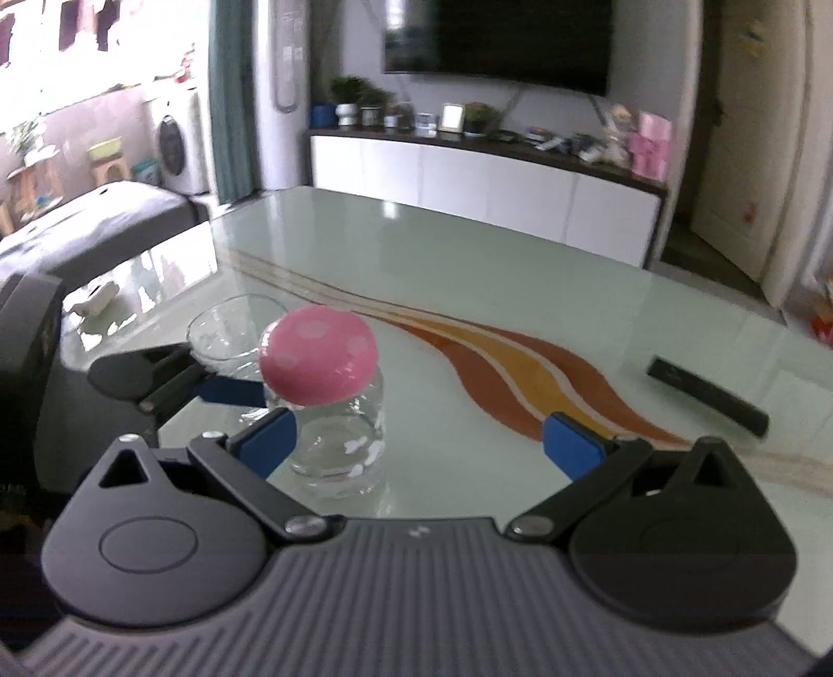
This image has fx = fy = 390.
### Which way must the camera pan, right or left, for the washing machine at (175,109) to arrive at the middle of the frame?
Left

### After turning this image 90 degrees to the right, is the washing machine at (175,109) in the top or bottom half?
Top

